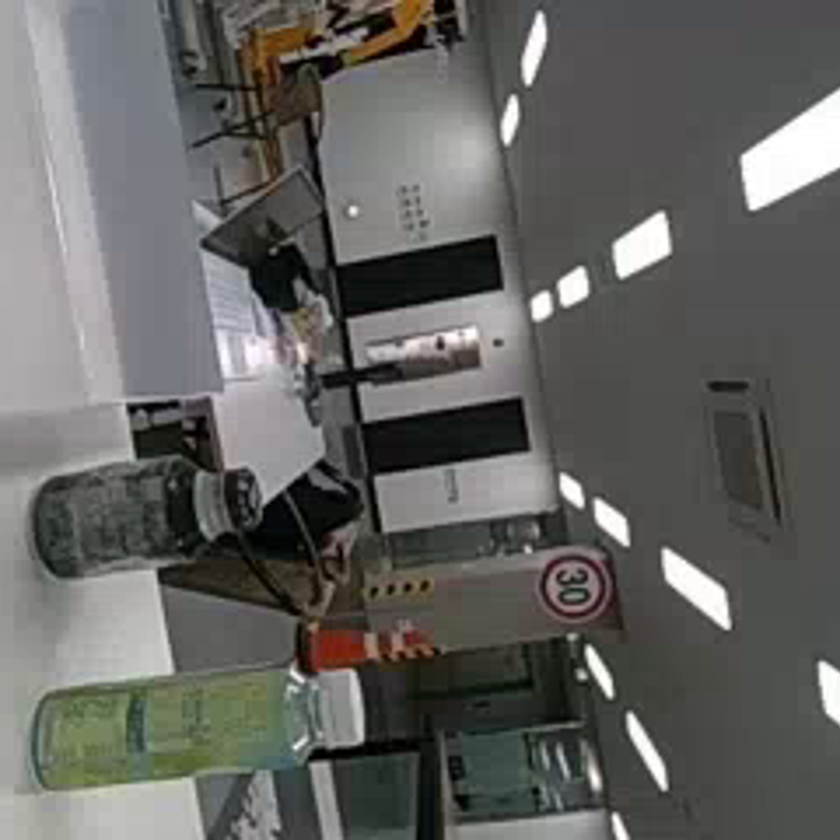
To fit around the bottle at <229, 722>, the fingers should spread 52 mm.
The object referred to as the bottle at <229, 722> is roughly 187 mm long.
